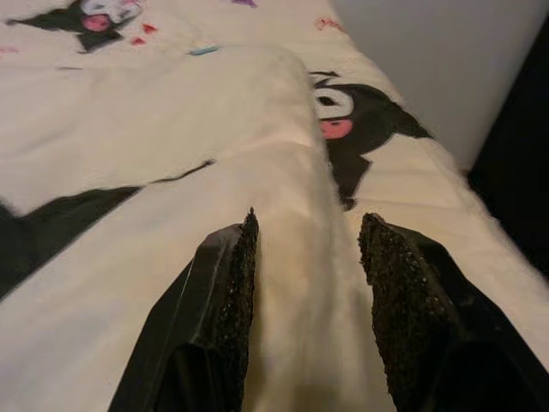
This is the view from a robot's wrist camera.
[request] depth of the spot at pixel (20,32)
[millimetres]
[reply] 558 mm
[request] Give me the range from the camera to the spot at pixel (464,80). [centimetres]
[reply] 87.4 cm
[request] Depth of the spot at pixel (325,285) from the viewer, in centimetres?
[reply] 11.5 cm
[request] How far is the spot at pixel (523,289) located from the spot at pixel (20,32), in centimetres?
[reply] 73.1 cm
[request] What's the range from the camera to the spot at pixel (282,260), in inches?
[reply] 4.3 in
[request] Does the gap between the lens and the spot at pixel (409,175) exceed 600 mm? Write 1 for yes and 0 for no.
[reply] 0
